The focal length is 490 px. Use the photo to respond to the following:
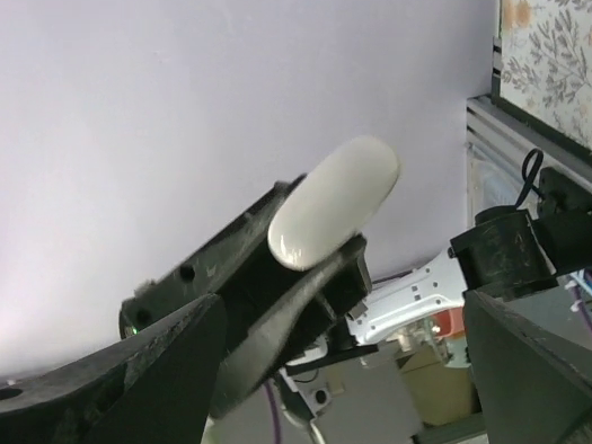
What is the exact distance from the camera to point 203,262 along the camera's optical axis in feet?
0.73

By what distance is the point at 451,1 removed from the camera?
63.8 cm

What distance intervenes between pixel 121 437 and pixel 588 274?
554mm

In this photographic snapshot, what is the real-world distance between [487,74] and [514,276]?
0.39 meters

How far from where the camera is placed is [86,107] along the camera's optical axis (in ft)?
2.12

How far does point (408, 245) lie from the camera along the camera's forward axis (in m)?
0.84

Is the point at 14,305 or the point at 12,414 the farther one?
the point at 14,305

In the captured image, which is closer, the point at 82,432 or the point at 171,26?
the point at 82,432

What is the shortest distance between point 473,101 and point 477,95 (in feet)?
0.06

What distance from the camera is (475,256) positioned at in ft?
1.47

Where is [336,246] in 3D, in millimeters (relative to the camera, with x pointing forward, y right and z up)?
(159, 14, -8)

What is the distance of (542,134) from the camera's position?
0.54 meters

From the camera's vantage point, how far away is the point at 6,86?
0.62 metres

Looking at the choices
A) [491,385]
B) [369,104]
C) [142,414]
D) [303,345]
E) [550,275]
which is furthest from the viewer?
[369,104]

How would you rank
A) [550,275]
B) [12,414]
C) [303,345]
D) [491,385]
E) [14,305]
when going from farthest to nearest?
[14,305]
[550,275]
[303,345]
[491,385]
[12,414]

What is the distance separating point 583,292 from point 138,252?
613mm

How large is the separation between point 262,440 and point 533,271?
7.540 feet

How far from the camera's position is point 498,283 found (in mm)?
427

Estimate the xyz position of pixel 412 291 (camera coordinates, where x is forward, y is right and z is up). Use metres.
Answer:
(0.512, 0.125, -0.074)

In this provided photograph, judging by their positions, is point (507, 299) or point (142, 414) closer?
point (142, 414)

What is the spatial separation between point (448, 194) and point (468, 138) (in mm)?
103

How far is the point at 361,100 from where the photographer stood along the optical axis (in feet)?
2.27

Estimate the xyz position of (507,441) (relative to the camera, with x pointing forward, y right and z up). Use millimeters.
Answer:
(104, 48, -50)
